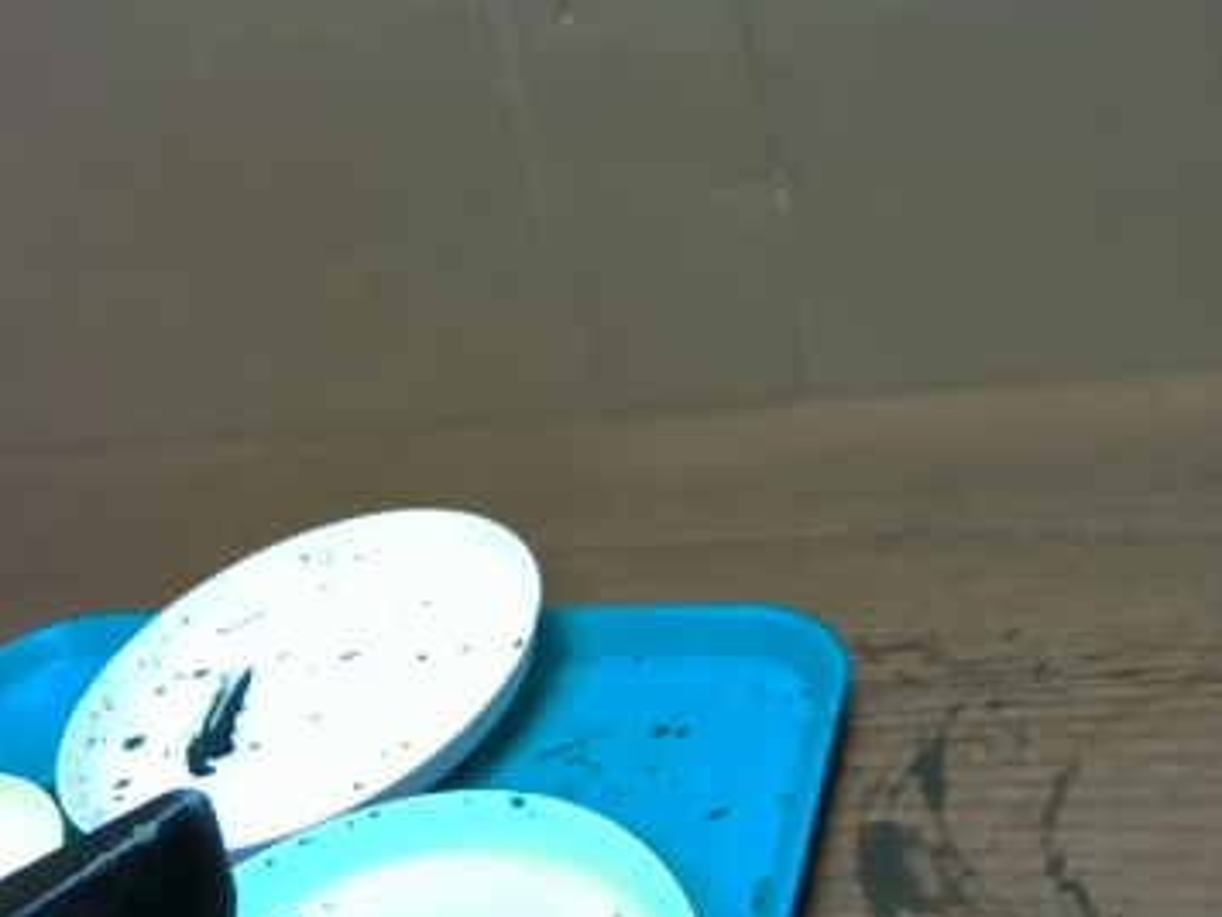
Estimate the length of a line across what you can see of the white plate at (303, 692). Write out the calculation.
True size ≈ 18.2 cm
Opposite edges: (60, 764), (537, 601)
Size in pixels = √((537 - 60)² + (764 - 601)²) = 504 px
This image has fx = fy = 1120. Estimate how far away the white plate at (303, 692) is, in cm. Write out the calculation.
Distance from the camera = focal length · true size / size in pixels = 1120 · 18.2 / 504 = 40.4 cm
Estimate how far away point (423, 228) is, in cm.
66.1
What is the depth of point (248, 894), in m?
0.333
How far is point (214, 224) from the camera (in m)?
0.699
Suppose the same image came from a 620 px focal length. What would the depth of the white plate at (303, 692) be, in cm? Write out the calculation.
Distance from the camera = focal length · true size / size in pixels = 620 · 18.2 / 504 = 22.4 cm
